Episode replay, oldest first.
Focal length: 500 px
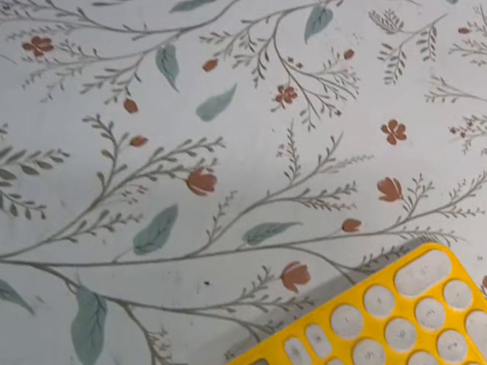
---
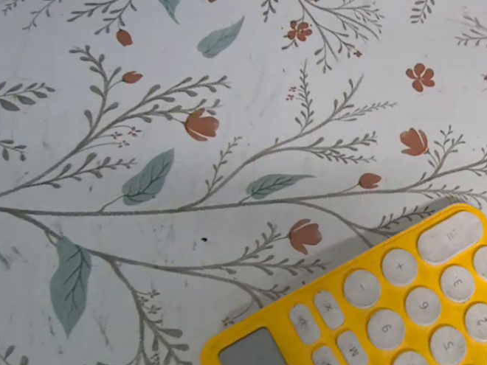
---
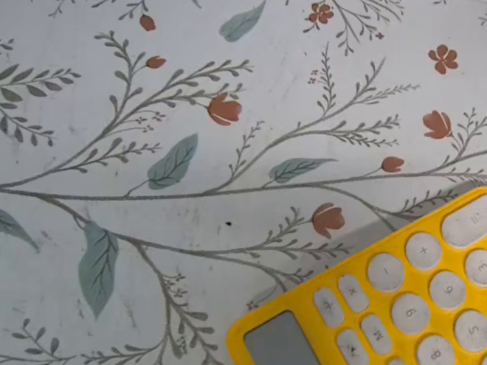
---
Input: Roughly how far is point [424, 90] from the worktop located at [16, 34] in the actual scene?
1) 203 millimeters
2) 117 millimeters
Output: 1
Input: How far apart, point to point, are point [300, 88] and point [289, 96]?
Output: 7 millimeters
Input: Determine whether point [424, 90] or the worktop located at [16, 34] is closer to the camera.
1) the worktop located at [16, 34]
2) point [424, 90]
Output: 2
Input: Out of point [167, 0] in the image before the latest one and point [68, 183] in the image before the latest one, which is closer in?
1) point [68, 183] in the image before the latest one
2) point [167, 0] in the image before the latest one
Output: 1
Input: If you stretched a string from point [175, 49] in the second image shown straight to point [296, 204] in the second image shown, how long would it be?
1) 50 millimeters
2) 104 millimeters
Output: 2
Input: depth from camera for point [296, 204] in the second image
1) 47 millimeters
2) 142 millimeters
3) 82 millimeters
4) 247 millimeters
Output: 4
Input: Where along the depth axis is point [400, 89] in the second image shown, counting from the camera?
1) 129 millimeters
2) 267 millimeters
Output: 2
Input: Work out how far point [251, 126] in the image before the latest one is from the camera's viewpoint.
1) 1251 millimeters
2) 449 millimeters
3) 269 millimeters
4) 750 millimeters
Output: 3
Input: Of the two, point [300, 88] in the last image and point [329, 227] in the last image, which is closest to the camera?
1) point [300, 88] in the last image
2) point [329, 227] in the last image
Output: 2
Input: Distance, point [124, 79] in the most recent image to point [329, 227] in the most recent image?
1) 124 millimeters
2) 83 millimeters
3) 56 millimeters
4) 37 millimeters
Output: 1
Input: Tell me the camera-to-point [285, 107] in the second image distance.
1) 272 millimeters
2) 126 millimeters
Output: 1
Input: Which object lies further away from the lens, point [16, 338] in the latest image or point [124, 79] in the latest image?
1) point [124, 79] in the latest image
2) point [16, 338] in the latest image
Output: 1
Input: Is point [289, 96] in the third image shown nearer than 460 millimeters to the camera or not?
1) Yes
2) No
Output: 1
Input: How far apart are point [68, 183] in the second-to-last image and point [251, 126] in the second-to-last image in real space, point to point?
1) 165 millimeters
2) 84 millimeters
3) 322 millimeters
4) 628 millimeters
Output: 2
